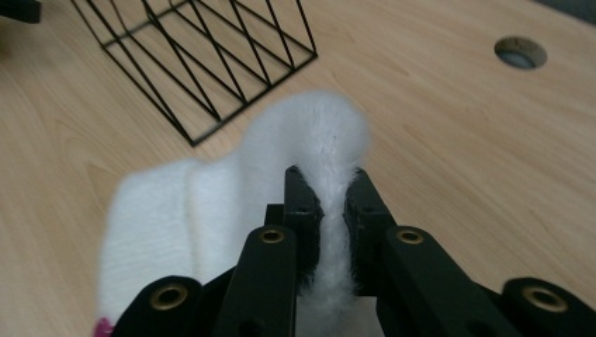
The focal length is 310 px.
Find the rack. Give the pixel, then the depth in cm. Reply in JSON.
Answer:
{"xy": [204, 56], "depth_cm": 33.3}

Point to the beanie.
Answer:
(309, 162)

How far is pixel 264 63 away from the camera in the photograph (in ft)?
1.059

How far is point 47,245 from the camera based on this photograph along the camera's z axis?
239 mm

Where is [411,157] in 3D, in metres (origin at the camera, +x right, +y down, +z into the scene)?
(0.097, -0.009, 0.259)

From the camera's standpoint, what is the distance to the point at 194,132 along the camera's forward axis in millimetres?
284

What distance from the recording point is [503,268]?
0.701 feet

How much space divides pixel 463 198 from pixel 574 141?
0.117 m

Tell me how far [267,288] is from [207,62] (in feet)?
1.045

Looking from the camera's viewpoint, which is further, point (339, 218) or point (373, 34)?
point (373, 34)

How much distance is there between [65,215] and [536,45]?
474 mm

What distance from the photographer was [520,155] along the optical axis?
25.5 cm

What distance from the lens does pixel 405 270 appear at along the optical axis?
0.060 m

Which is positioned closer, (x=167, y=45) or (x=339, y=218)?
(x=339, y=218)

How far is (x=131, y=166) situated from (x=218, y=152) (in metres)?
0.078

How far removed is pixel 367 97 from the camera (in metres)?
0.293

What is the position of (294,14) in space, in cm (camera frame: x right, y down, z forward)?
(-0.4, -18.1, 35.9)

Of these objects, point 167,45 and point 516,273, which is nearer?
point 516,273

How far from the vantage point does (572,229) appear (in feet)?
0.734
